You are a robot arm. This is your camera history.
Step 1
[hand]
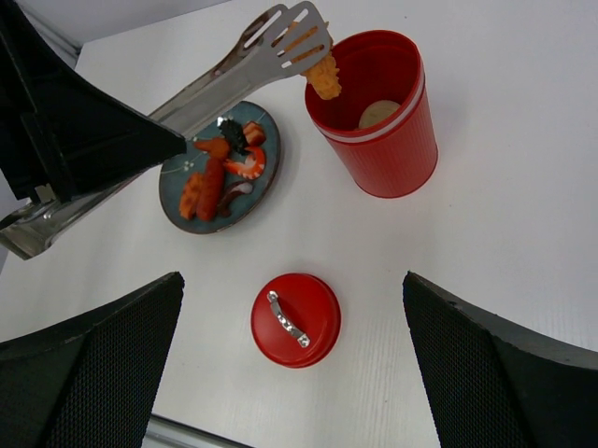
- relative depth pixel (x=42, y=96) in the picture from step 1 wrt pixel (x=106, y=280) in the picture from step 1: -40.6 cm
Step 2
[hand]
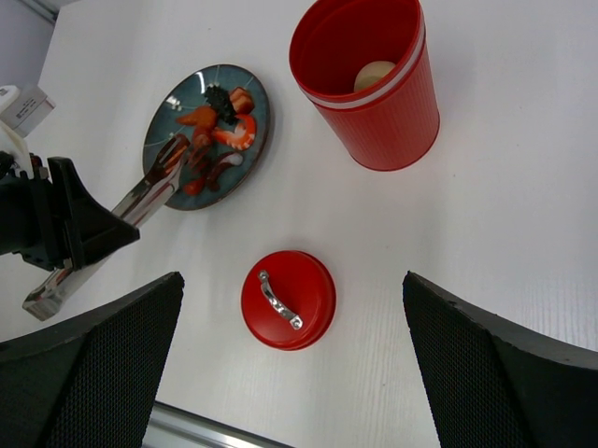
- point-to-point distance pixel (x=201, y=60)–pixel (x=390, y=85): 40.3 cm
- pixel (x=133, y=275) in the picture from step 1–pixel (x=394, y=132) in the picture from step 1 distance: 45.1 cm
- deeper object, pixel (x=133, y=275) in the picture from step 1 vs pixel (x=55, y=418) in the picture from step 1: Pixel (x=133, y=275) in the picture from step 1
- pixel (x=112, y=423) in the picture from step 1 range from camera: 9.4 cm
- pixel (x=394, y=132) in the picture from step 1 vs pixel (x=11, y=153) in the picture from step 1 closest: Pixel (x=11, y=153) in the picture from step 1
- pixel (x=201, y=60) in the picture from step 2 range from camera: 56.5 cm
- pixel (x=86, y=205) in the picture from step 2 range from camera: 33.0 cm
